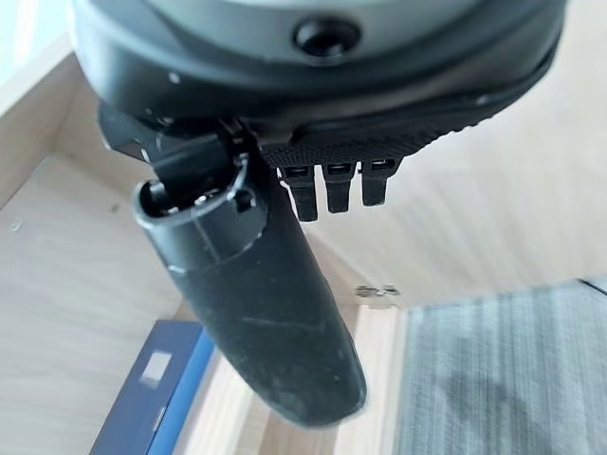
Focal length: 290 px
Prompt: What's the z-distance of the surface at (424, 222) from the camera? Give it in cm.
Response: 39.1 centimetres.

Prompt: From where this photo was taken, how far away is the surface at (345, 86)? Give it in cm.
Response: 4.8 centimetres.

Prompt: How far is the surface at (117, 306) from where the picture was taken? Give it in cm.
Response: 50.0 centimetres.

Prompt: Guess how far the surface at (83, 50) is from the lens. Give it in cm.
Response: 4.7 centimetres.

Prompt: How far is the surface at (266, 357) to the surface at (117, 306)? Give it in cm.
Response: 52.9 centimetres.

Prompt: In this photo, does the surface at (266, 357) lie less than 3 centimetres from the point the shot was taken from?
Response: No.

